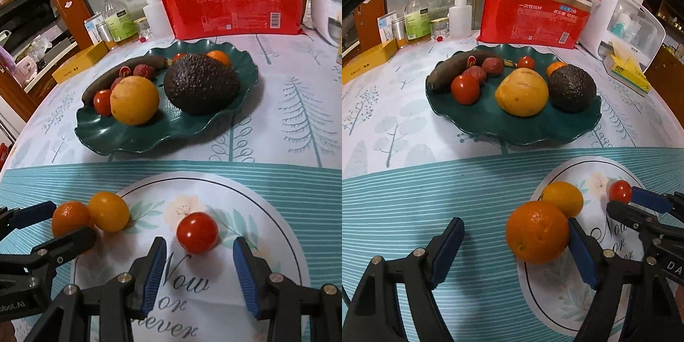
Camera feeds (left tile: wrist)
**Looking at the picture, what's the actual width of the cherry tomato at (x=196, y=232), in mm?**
The estimated width of the cherry tomato at (x=196, y=232) is 28 millimetres.

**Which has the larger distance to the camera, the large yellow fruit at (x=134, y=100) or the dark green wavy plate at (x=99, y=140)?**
Between the large yellow fruit at (x=134, y=100) and the dark green wavy plate at (x=99, y=140), the more distant from the lens is the dark green wavy plate.

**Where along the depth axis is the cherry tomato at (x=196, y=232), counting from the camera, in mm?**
The z-distance from the camera to the cherry tomato at (x=196, y=232) is 115 millimetres.

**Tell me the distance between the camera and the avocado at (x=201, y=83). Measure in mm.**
Seen from the camera, the avocado at (x=201, y=83) lies at a depth of 142 millimetres.

